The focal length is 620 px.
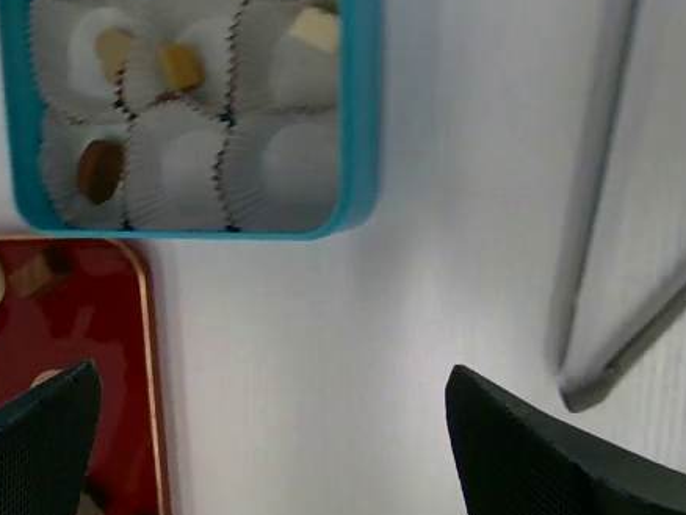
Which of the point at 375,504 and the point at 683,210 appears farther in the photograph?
the point at 375,504

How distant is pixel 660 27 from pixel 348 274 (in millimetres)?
176

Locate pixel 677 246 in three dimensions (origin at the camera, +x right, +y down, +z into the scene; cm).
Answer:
(14.7, -0.4, 28.6)

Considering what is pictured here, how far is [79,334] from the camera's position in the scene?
377mm

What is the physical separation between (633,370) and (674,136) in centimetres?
10.6

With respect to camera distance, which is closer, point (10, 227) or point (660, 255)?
point (660, 255)

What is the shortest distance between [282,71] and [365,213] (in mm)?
86

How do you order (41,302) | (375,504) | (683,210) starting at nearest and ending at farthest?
(683,210) < (375,504) < (41,302)

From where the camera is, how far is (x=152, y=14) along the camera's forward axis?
0.316m

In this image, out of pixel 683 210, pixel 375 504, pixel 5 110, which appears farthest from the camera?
pixel 375 504

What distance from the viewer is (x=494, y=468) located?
0.374ft

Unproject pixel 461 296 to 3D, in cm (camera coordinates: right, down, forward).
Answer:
(5.9, 2.0, 31.3)

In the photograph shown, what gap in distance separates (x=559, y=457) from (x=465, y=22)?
0.252 metres

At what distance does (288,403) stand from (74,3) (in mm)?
251

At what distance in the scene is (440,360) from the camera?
0.320 meters

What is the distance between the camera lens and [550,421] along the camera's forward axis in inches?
4.11

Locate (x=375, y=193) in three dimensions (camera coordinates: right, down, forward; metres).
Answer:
(0.015, -0.031, 0.311)

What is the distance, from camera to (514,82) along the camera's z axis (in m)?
0.296

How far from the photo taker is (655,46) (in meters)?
0.280

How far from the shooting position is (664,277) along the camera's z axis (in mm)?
289

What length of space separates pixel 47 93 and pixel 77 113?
21 millimetres

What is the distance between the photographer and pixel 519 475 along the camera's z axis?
103 millimetres
